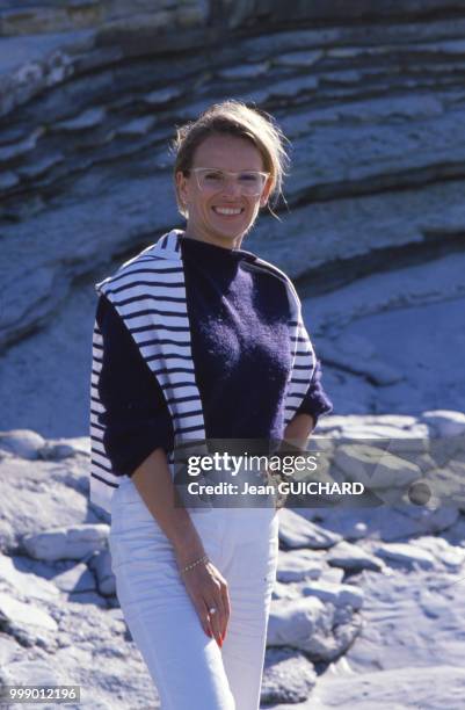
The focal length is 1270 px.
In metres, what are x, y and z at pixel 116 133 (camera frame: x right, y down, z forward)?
(-0.54, -1.03, 5.94)

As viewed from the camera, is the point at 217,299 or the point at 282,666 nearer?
the point at 217,299

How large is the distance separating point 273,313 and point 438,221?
4.69m

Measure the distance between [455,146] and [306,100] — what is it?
84 centimetres

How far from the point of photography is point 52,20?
594cm

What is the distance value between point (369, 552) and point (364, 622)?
0.49 meters

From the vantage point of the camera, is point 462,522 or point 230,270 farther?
point 462,522

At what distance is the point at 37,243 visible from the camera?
18.6 ft

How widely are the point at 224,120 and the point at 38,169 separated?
3.72 metres

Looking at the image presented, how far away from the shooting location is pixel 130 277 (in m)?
1.96

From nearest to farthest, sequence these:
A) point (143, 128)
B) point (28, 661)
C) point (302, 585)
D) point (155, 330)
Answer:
1. point (155, 330)
2. point (28, 661)
3. point (302, 585)
4. point (143, 128)

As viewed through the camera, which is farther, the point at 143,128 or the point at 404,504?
the point at 143,128

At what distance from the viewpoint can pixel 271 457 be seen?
211cm

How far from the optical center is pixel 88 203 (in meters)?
5.87

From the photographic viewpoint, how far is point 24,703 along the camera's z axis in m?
3.04

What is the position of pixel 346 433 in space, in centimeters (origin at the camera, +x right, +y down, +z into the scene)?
(42, 29, 471)

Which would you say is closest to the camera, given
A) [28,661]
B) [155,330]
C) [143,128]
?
[155,330]

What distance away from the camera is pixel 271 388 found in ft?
6.73

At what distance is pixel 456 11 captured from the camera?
6.64 m

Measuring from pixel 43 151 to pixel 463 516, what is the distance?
257 centimetres

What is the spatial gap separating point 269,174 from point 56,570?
1920mm

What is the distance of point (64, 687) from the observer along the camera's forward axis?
314 cm

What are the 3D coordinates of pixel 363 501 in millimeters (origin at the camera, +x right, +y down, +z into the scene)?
(466, 521, 4516)
